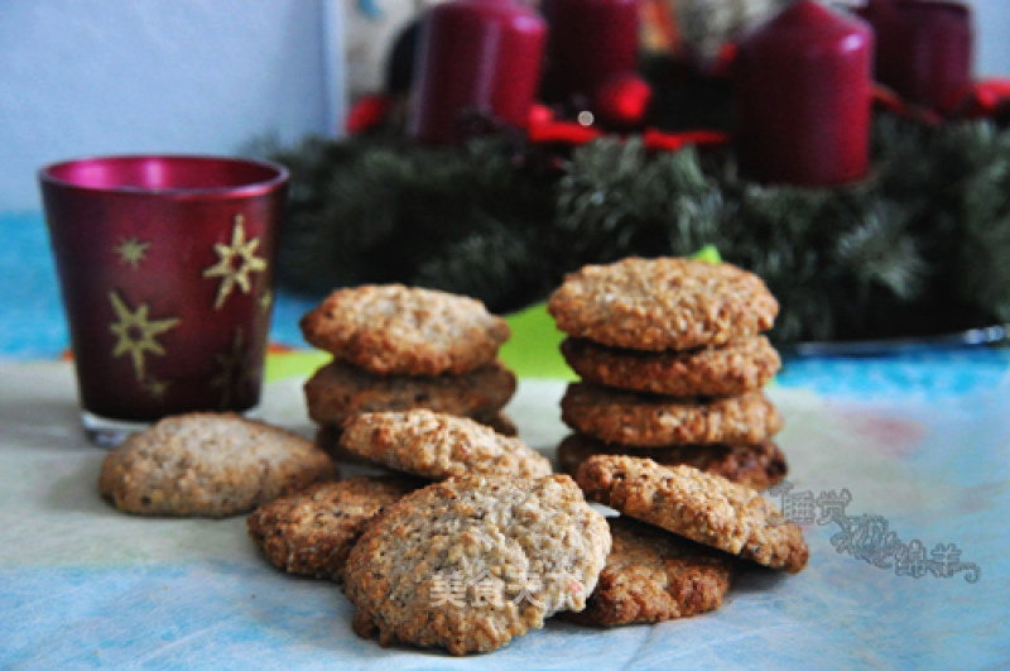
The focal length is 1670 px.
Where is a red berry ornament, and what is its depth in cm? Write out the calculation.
Pixel: (623, 101)
Edge pixels: (600, 121), (647, 82)
Size in the image = sqrt((647 - 600)^2 + (121 - 82)^2) = 61 px
Actual size ≈ 2.4 cm
Depth = focal length * actual size / size in the image = 1670 * 2.4 / 61 = 65.7 cm
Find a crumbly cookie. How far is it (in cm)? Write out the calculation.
Pixel: (476, 561)
Edge pixels: (347, 597), (607, 528)
Size in the image = sqrt((607 - 347)^2 + (597 - 528)^2) = 269 px
Actual size ≈ 6.3 cm
Depth = focal length * actual size / size in the image = 1670 * 6.3 / 269 = 39.1 cm
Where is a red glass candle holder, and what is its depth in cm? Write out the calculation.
Pixel: (163, 282)
Edge pixels: (160, 416), (168, 156)
Size in the image = sqrt((168 - 160)^2 + (416 - 156)^2) = 260 px
Actual size ≈ 7.7 cm
Depth = focal length * actual size / size in the image = 1670 * 7.7 / 260 = 49.5 cm
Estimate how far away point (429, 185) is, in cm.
66.3
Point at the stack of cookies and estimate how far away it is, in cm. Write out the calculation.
Pixel: (669, 367)
Edge pixels: (566, 278), (785, 465)
Size in the image = sqrt((785 - 566)^2 + (465 - 278)^2) = 288 px
Actual size ≈ 8.0 cm
Depth = focal length * actual size / size in the image = 1670 * 8.0 / 288 = 46.4 cm
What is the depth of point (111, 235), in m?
0.483
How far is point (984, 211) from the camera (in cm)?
64.7
